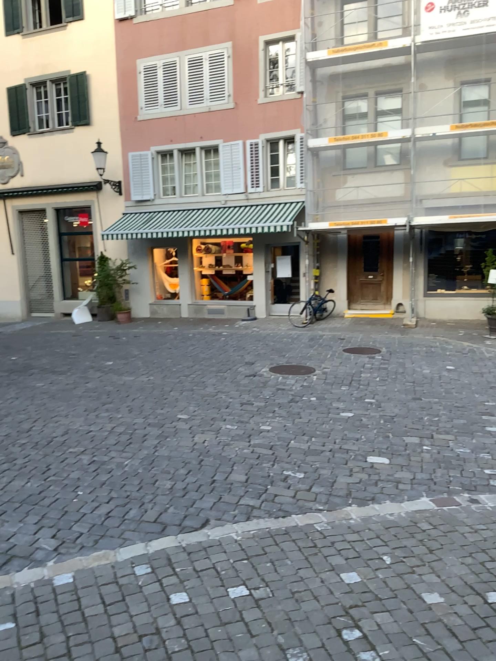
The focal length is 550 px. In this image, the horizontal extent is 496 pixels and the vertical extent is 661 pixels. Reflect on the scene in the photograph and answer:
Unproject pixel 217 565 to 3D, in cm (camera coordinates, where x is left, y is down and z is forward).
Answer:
(18, 149, 340)

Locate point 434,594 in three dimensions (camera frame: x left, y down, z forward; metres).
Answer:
(-1.04, 1.50, 3.06)

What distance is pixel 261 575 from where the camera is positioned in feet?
10.7

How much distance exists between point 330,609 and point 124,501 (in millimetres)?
1958

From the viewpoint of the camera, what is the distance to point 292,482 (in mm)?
4625

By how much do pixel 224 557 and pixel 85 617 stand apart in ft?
3.00

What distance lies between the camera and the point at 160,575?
3.30 meters

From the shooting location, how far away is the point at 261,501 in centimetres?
430

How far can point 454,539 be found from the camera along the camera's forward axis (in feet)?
12.0

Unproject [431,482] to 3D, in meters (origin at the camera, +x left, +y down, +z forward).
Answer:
(-1.53, 1.32, 4.58)

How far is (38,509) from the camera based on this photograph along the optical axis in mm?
4160

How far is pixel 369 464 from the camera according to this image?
196 inches

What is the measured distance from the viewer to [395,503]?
4.23 m

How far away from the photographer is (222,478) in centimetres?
472
